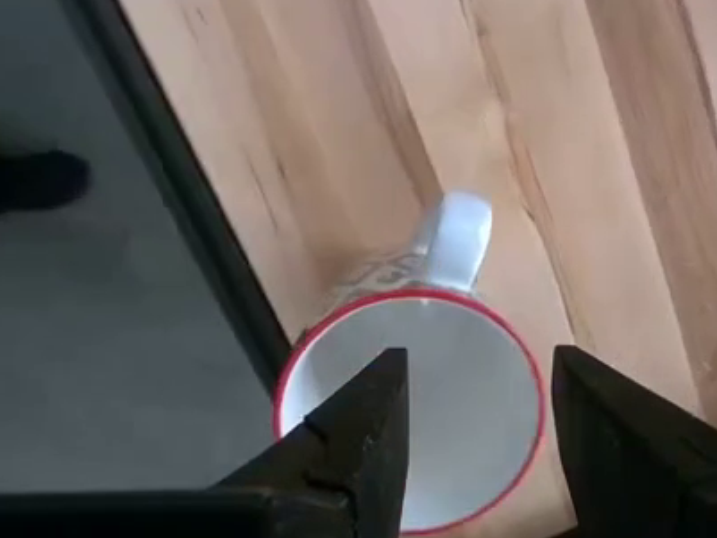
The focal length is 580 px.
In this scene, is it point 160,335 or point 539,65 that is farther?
point 160,335

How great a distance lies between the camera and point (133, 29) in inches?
10.07

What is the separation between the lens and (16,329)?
37.11 inches

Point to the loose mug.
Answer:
[419,404]

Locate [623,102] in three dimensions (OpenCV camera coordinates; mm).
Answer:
(121, -76, 251)

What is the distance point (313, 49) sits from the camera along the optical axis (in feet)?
0.831

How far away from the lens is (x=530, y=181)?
26.3 centimetres

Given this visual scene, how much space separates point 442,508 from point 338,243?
0.429 feet

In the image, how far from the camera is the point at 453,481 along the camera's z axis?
0.184 metres

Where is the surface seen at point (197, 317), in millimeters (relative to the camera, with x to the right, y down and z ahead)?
(-239, 73, 915)

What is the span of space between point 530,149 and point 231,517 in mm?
249

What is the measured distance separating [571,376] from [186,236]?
0.223 metres

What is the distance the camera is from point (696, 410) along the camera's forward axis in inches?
11.37

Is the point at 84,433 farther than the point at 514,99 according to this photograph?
Yes

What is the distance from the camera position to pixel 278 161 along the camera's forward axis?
0.266 meters

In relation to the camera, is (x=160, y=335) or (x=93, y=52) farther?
(x=160, y=335)

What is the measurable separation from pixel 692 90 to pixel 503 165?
0.093 meters

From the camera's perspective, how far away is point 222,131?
26.4 centimetres
